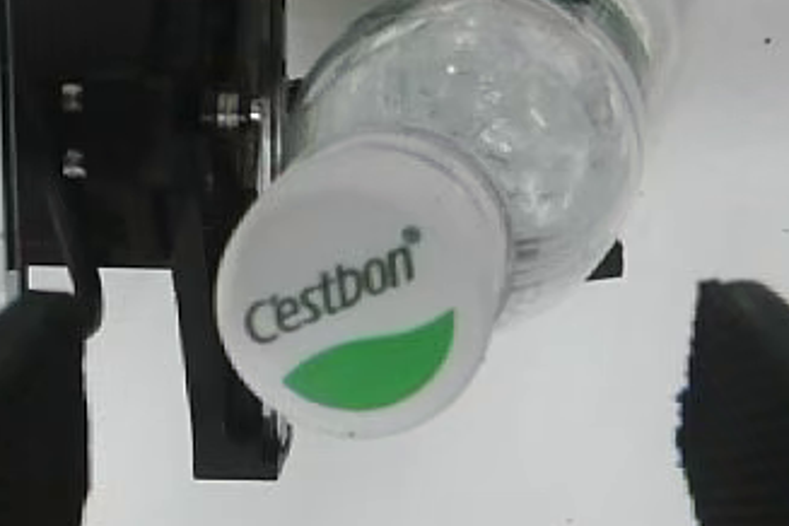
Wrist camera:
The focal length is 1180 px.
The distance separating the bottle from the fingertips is 2 cm.
